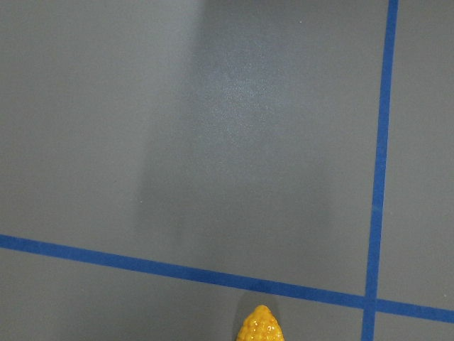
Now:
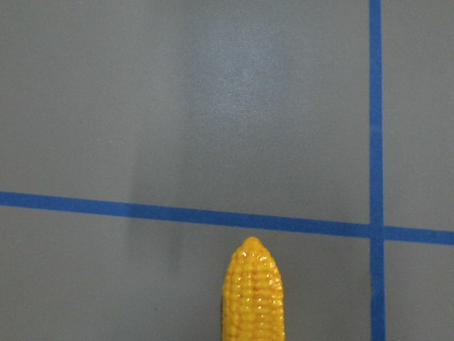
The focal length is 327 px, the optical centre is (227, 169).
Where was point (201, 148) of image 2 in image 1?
[221, 215]
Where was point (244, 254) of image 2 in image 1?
[255, 323]
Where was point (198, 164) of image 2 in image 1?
[218, 229]
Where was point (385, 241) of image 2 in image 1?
[376, 312]
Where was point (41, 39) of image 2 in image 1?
[83, 100]
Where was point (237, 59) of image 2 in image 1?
[259, 134]
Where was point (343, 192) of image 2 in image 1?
[344, 265]
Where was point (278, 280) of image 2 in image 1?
out of view
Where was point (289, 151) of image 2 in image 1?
[299, 224]
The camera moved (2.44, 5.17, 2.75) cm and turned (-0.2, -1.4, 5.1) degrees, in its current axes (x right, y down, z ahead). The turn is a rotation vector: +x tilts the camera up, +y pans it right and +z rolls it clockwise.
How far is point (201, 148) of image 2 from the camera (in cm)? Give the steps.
In image 1: (221, 215)
Lens distortion: small
With the camera's turn undone = (221, 215) rotated by (0.2, 1.4, -5.1) degrees = (233, 214)
Parallax in y = 214 - 148 = 66 px
Pixels from centre = 214 - 169 = 45 px
Depth = (focal length * move down - pixels from centre * move ahead) / parallax = (327 * 5.17 - 45 * 2.75) / 66 = (1690.59 - 123.75) / 66 = 1566.84 / 66 = 23.7 cm
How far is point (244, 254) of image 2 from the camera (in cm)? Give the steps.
In image 1: (255, 323)
Lens distortion: small
With the camera's turn undone = (255, 323) rotated by (0.2, 1.4, -5.1) degrees = (277, 319)
Parallax in y = 319 - 254 = 65 px
Pixels from centre = 319 - 169 = 150 px
Depth = (focal length * move down - pixels from centre * move ahead) / parallax = (327 * 5.17 - 150 * 2.75) / 65 = (1690.59 - 412.5) / 65 = 1278.09 / 65 = 19.7 cm
